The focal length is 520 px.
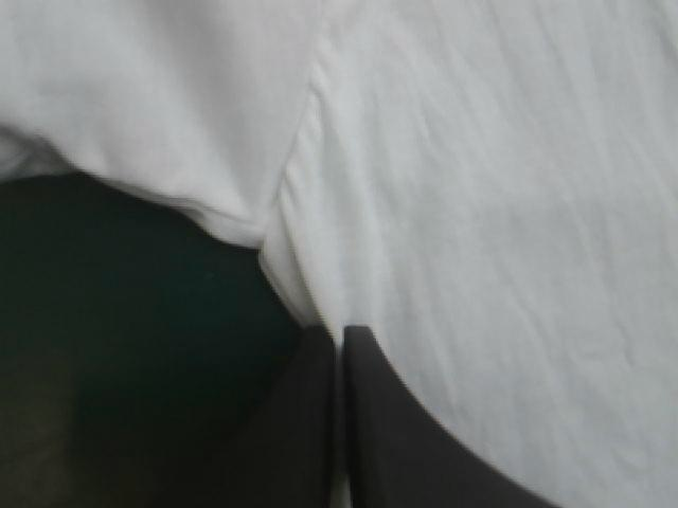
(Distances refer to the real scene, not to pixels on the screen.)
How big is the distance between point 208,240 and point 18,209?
0.041 meters

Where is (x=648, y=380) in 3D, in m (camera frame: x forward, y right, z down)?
(0.130, 0.077, 0.038)

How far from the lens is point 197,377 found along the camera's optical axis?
0.118 metres

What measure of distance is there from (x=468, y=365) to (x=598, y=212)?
0.050 metres

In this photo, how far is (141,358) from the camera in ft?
0.384

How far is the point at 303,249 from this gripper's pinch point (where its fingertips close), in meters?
0.028

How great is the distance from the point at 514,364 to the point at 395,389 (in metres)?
0.050

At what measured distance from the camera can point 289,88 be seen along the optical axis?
124 millimetres

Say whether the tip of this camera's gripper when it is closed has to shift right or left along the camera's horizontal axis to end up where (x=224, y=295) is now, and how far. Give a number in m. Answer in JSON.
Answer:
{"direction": "left", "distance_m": 0.027}

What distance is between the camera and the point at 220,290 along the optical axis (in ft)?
0.394

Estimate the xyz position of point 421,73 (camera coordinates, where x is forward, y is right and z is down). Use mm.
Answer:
(130, 21, -38)

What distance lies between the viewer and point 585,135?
13.2cm

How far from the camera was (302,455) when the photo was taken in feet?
0.229

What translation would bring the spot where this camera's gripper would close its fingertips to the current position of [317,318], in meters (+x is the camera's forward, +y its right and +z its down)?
(0.001, -0.006, -0.011)

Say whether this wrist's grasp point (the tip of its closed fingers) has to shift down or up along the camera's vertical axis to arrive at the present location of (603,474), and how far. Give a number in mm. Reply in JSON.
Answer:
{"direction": "down", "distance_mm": 28}

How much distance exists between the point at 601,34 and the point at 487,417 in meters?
0.100

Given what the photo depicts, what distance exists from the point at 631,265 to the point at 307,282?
0.081 metres

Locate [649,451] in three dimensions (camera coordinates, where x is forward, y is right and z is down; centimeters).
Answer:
(12.9, 7.7, 5.5)

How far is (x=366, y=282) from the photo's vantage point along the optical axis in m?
0.123

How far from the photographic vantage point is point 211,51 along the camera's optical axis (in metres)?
0.122

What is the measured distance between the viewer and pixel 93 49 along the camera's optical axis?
117mm

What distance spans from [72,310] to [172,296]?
0.069 feet
